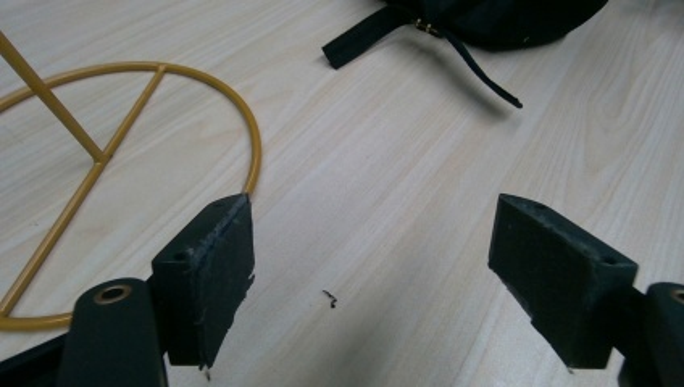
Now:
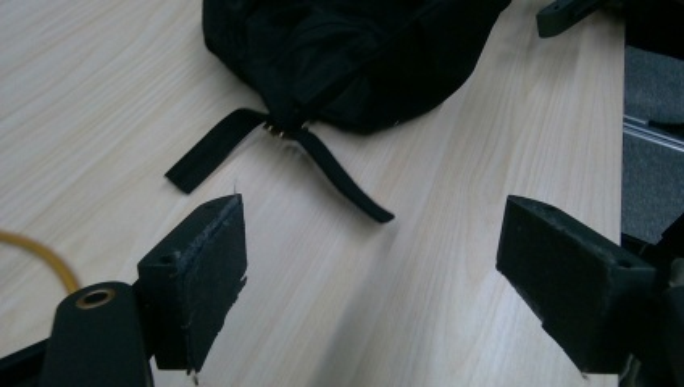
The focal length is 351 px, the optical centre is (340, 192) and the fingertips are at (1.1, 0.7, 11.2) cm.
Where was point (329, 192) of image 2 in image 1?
[460, 85]
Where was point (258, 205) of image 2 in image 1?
[397, 86]
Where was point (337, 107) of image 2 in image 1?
[473, 19]
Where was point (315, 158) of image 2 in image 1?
[456, 50]
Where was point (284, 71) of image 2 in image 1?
out of view
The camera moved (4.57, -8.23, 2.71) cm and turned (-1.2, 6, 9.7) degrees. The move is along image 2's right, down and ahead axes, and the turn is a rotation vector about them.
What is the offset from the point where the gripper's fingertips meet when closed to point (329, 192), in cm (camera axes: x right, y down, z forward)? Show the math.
In image 1: (460, 85)
Lens distortion: small
Corrected for the turn = (460, 85) rotated by (1.2, -6, -9.7) degrees = (401, 65)
Parallax in y = 65 − 192 = -127 px
Pixels from centre = 65 − 192 = -127 px
Depth = (focal length × move down − pixels from centre × move ahead) / parallax = (351 × (-8.23) − (-127) × 2.71) / (-127) = (-2888.73 − (-344.17)) / (-127) = -2544.56 / (-127) = 20.0 cm
Right of the camera = (x − centre x) × depth / focal length = (329 − 340) × 20.0 / 351 = -0.6 cm
Down from the camera = (y − centre y) × depth / focal length = (192 − 192) × 20.0 / 351 = 0.0 cm
Offset = (right, down, depth) − fingertips = (-0.6, 0.0, 20.0) − (1.1, 0.7, 11.2) = (-1.7, -0.7, 8.8) cm
Would the fingertips close on that exact spot? no
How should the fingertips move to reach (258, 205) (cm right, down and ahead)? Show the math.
In image 1: (397, 86)
Lens distortion: small
Corrected for the turn = (397, 86) rotated by (1.2, -6, -9.7) degrees = (341, 74)
Parallax in y = 74 − 205 = -131 px
Pixels from centre = 74 − 192 = -118 px
Depth = (focal length × move down − pixels from centre × move ahead) / parallax = (351 × (-8.23) − (-118) × 2.71) / (-131) = (-2888.73 − (-319.78)) / (-131) = -2568.95 / (-131) = 19.6 cm
Right of the camera = (x − centre x) × depth / focal length = (258 − 340) × 19.6 / 351 = -4.6 cm
Down from the camera = (y − centre y) × depth / focal length = (205 − 192) × 19.6 / 351 = 0.7 cm
Offset = (right, down, depth) − fingertips = (-4.6, 0.7, 19.6) − (1.1, 0.7, 11.2) = (-5.7, 0.0, 8.4) cm
Would the fingertips close on that exact spot? no
